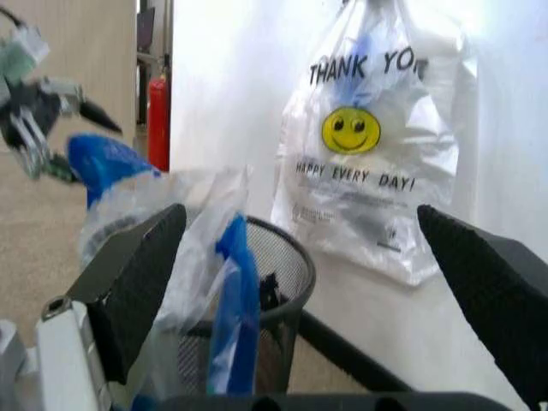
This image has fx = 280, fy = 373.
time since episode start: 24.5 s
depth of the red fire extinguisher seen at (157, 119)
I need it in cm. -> 109.2
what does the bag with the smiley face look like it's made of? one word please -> plastic
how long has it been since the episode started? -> it's been 24.5 seconds since the episode started.
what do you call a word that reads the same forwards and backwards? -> a palindrome
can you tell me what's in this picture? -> a gripper's black fingers are in front of a mesh bin with clear and blue plastic in it, with a smiley-face plastic bag hanging on a white surface and another robotic gripper off to the left.
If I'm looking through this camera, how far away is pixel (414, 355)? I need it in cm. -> 48.4
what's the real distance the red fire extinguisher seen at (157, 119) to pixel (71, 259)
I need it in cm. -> 48.7
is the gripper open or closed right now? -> it's open
